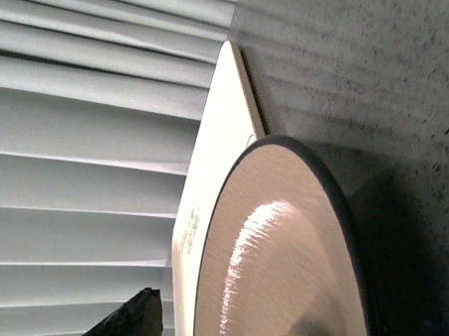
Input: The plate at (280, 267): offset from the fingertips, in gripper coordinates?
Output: 0.8 centimetres to the left / 7.5 centimetres down / 11.0 centimetres forward
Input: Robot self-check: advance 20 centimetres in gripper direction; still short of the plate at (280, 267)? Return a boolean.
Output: false
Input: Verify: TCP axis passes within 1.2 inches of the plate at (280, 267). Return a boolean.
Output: false
